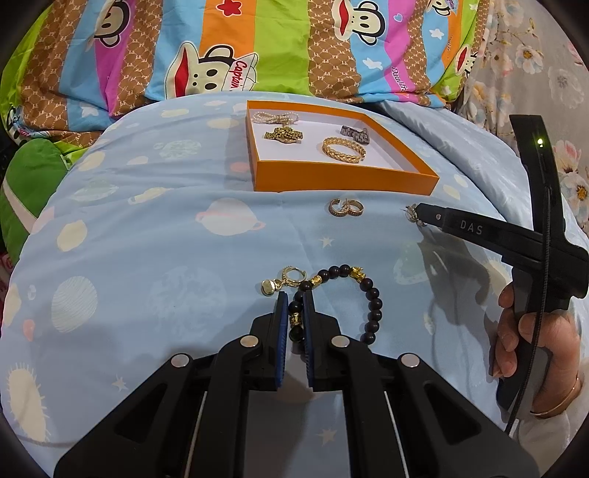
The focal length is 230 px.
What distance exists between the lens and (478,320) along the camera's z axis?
0.136m

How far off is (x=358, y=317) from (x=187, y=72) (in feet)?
1.774

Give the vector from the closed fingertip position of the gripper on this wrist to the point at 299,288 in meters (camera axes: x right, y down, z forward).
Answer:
(0.004, -0.005, 0.005)

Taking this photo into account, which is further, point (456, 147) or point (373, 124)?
point (456, 147)

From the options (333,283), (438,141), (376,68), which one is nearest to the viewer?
(333,283)

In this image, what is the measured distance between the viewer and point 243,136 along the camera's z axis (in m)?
0.263

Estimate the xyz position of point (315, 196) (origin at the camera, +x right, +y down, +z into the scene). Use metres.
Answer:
(0.019, -0.038, 0.197)

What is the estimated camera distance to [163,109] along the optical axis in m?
0.318

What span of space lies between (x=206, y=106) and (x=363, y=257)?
1.212 feet

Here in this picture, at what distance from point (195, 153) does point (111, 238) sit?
134 millimetres

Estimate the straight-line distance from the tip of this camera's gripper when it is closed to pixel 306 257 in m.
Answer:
0.033

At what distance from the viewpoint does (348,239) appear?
0.170 meters

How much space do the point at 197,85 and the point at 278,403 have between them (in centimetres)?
54.4

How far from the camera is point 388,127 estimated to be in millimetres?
426

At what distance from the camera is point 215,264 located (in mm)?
138

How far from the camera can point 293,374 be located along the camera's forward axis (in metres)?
0.102

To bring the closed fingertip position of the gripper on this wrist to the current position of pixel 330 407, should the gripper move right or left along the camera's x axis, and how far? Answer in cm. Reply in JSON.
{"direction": "right", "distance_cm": 1.9}

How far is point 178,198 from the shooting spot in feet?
0.561

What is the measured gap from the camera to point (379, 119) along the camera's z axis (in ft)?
1.491

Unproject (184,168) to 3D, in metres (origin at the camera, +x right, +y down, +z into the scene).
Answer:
(-0.110, -0.072, 0.201)

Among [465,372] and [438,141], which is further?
[438,141]

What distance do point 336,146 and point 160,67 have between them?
45.5 cm

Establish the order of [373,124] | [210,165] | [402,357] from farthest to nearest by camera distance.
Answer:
[373,124]
[210,165]
[402,357]

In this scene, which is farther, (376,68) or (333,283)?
(376,68)

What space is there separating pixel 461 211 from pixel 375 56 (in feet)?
2.142

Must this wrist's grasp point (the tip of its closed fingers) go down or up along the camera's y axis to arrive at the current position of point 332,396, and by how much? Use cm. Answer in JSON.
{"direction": "down", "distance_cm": 4.7}

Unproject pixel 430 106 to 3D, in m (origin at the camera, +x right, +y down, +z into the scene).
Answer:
(0.520, -0.509, 0.638)
